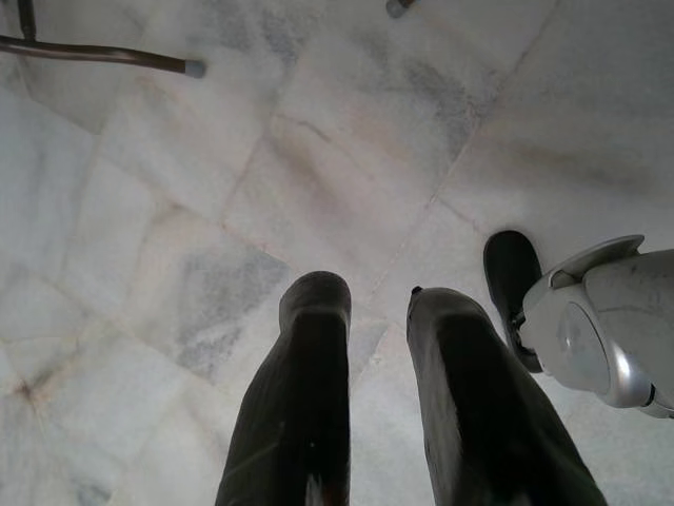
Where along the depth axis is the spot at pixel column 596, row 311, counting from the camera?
9.8 inches

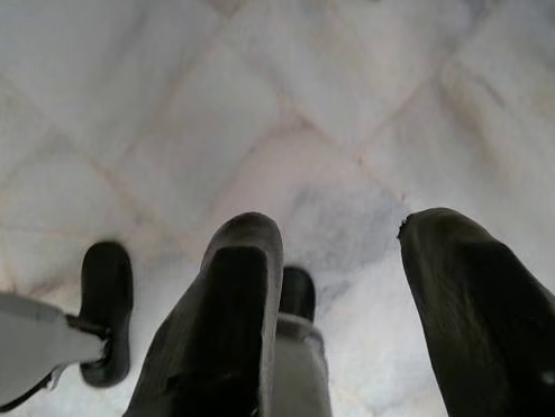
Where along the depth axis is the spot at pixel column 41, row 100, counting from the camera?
26.6 inches

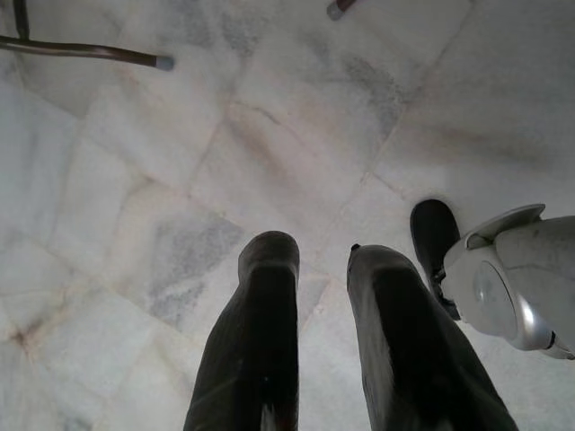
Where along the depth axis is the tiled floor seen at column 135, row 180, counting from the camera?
29.1 inches

